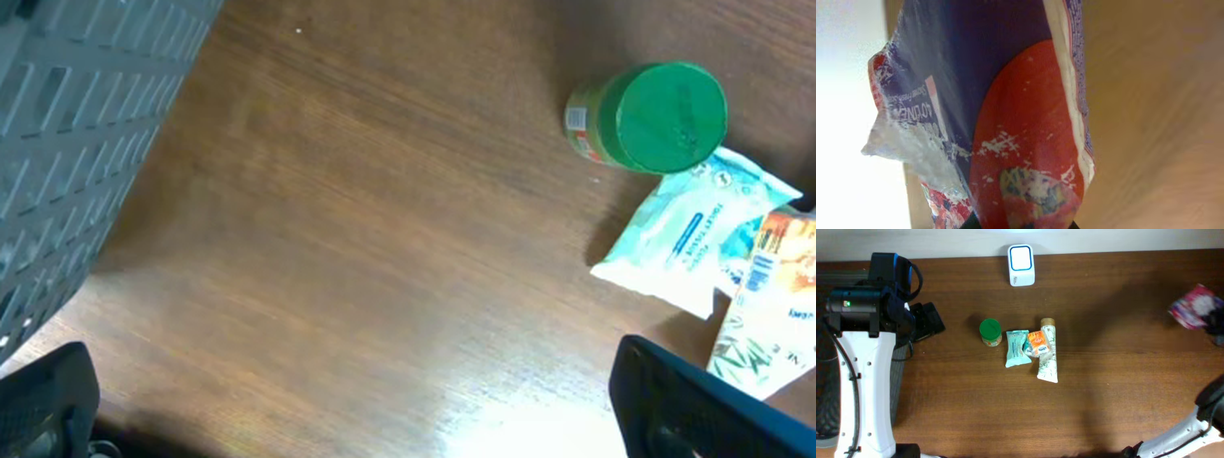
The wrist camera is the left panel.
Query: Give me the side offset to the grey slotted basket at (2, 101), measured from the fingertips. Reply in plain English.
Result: Measured left/right from the fingertips, the grey slotted basket at (2, 101) sits 10.3 cm to the left.
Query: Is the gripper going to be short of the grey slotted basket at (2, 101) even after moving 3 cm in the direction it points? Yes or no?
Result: yes
